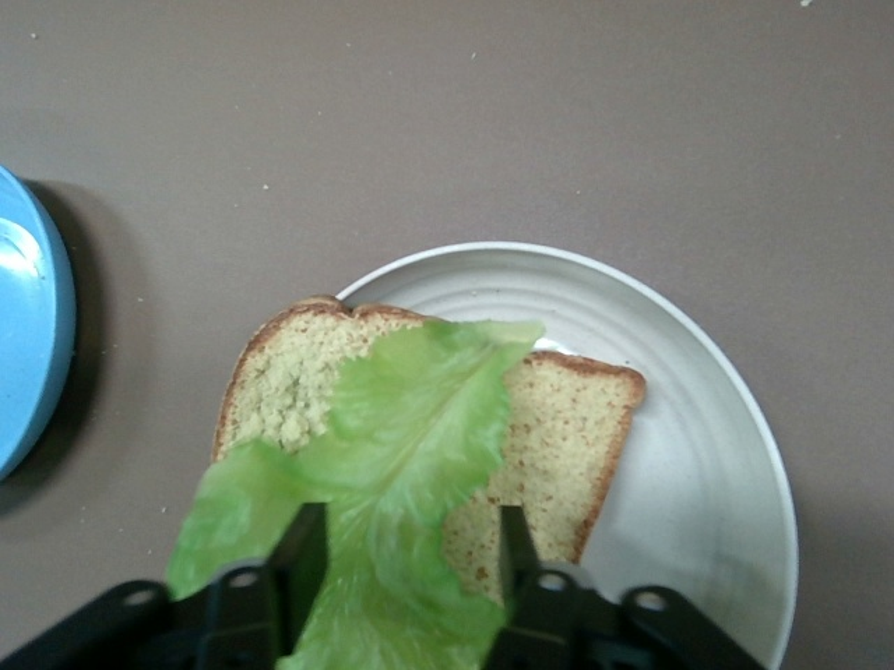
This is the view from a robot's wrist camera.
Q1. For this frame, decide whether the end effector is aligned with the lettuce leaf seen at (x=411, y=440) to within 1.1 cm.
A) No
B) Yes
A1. A) No

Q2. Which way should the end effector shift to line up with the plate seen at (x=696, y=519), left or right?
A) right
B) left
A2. A) right

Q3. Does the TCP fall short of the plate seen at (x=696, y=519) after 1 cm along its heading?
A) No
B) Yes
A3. B) Yes

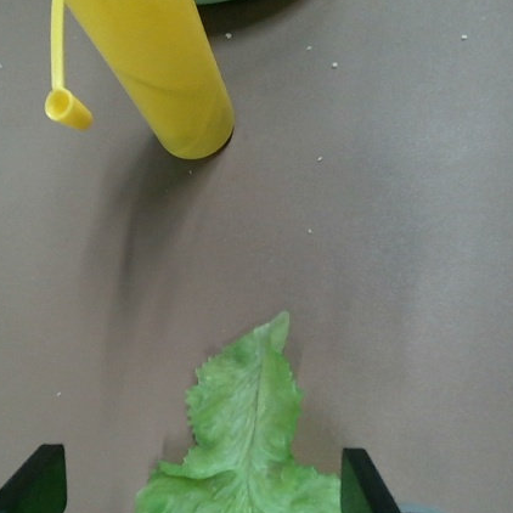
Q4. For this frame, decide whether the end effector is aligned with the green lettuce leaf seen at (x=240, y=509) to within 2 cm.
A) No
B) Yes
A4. A) No

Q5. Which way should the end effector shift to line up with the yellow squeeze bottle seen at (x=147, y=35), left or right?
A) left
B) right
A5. A) left

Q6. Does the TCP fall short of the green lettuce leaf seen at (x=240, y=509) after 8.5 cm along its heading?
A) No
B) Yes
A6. A) No

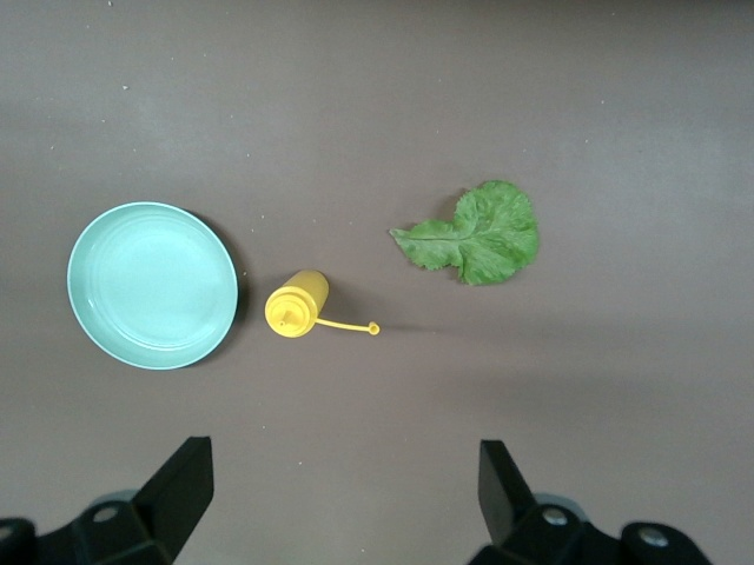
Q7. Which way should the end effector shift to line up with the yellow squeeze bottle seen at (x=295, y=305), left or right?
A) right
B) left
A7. B) left

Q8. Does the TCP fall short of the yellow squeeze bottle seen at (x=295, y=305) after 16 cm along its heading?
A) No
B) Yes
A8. B) Yes

